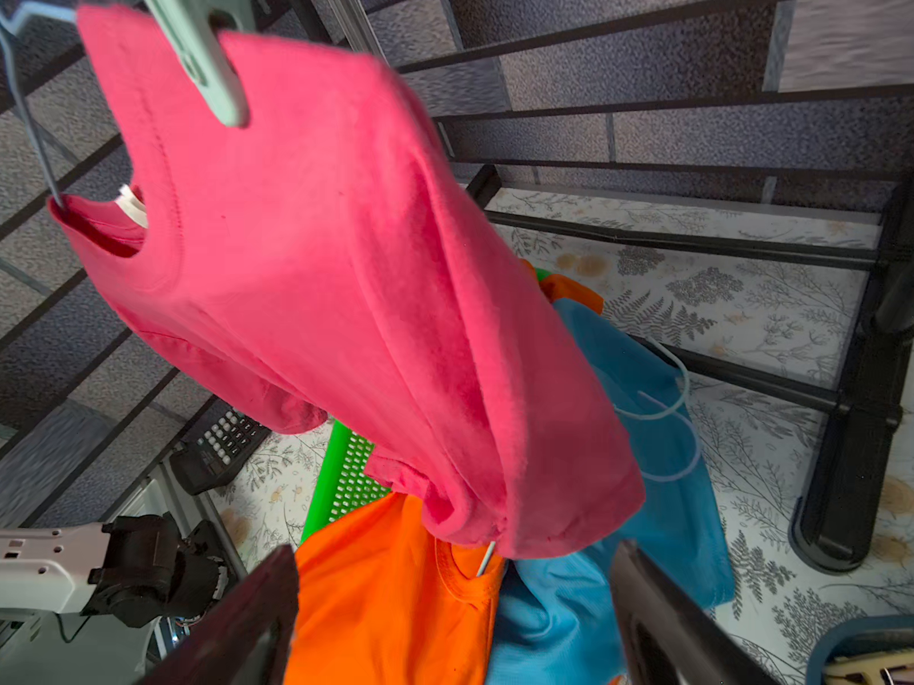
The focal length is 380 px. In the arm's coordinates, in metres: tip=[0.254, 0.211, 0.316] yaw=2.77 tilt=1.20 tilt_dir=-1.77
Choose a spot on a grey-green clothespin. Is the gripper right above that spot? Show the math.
Grey-green clothespin: pixel (203, 53)
Spot straight below the gripper: (577, 642)
Offset right in the picture ≈ -0.032 m
Offset up in the picture ≈ 0.096 m
Picture right, in the arm's axes = (cos(yaw), sin(yaw)) = (cos(2.77), sin(2.77)) = (-0.932, 0.363)
Picture up, in the arm's axes = (-sin(yaw), cos(yaw)) = (-0.363, -0.932)
Move = offset right × picture right + offset up × picture up = -0.032 × (-0.932, 0.363) + 0.096 × (-0.363, -0.932) = (-0.005, -0.101) m
Goal = tip + move = (0.254, 0.211) + (-0.005, -0.101) = (0.249, 0.110) m
Length of the move = √((-0.005)² + (-0.101)²) = 0.101 m
Lined up (within 0.02 m)? 0.101 ≥ 0.02, so no
